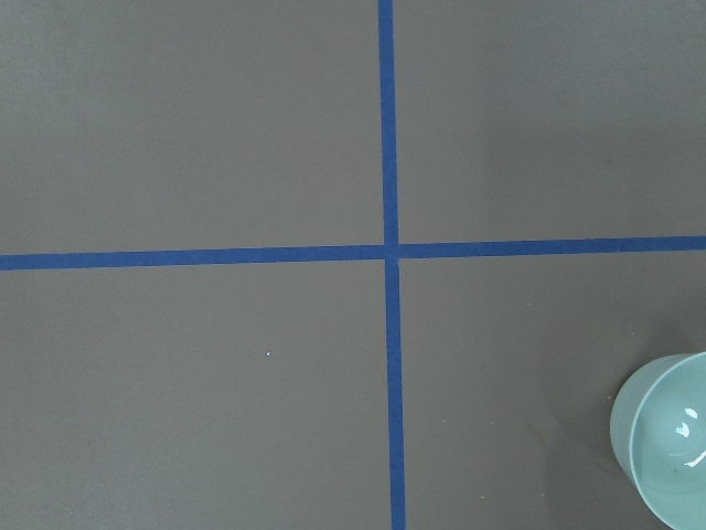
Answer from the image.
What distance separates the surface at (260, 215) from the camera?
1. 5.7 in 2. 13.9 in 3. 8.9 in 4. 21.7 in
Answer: 2
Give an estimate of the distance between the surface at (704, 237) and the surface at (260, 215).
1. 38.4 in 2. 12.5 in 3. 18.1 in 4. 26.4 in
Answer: 2
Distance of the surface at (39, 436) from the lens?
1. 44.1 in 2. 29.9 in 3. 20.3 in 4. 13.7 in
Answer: 4
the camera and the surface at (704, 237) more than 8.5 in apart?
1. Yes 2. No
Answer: 1
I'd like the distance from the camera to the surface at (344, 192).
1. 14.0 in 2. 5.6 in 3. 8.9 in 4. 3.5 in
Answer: 1
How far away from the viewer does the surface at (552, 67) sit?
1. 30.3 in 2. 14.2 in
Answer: 2
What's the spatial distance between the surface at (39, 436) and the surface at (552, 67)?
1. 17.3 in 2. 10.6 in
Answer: 1
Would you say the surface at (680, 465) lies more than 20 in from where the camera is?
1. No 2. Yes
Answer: 1
